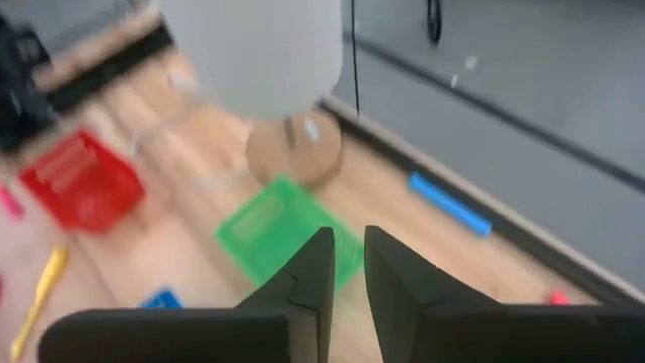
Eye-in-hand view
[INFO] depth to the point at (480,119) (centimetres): 163.1
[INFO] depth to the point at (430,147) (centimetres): 158.4
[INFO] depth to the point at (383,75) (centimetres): 184.9
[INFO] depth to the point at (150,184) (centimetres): 50.5
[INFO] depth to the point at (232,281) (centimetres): 41.6
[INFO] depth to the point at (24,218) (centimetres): 49.2
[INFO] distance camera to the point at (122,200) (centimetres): 45.6
